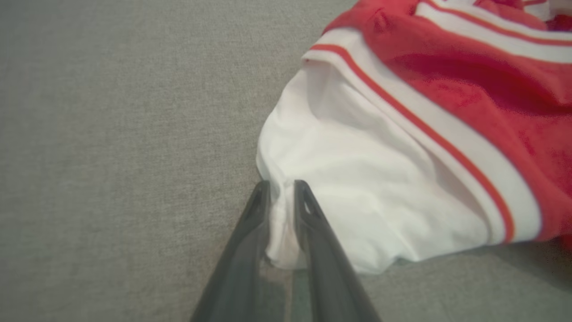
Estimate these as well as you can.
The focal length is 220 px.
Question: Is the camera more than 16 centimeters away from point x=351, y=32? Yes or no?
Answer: no

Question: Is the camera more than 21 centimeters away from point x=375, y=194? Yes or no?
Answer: no

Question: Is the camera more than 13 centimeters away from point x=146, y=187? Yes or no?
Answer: no

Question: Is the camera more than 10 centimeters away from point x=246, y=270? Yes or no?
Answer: no

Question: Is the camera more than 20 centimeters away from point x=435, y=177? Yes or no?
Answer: no

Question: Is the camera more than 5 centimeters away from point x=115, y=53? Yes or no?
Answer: yes

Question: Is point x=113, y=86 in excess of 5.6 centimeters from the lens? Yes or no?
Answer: yes

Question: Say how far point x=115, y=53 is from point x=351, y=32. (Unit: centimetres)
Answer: 14.5

